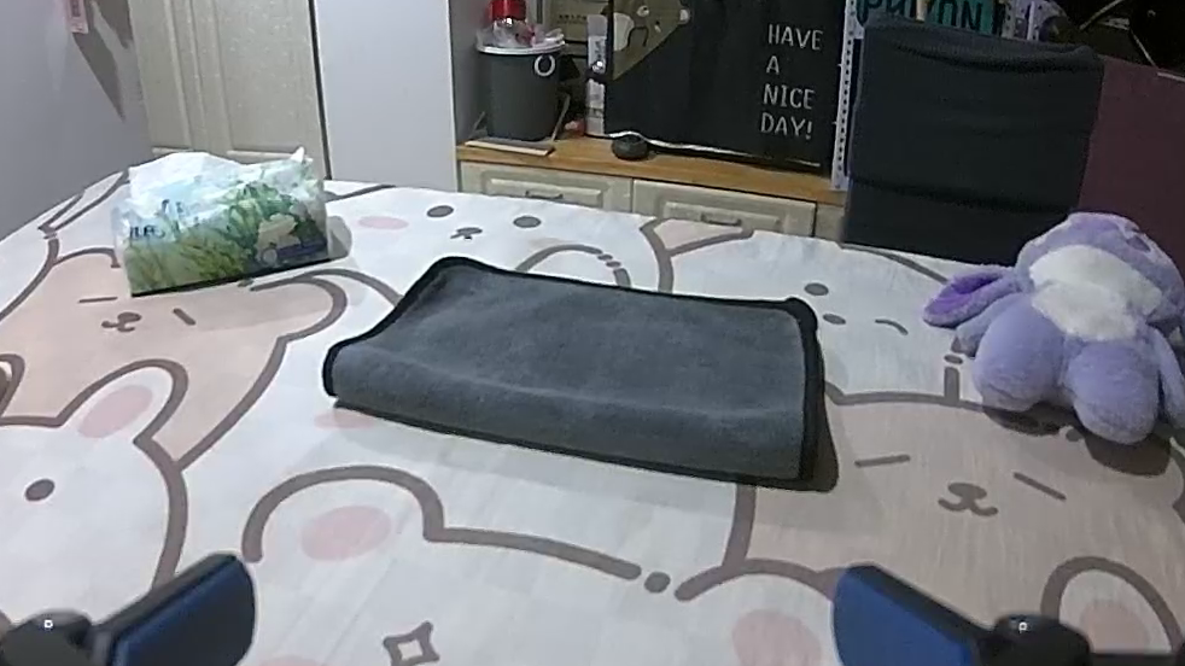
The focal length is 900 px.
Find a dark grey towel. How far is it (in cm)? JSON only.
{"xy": [682, 384], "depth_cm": 55.6}
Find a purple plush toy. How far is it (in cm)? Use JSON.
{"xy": [1085, 319], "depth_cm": 51.8}
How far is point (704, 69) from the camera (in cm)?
222.6
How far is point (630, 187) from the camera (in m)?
2.35
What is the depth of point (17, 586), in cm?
41.8
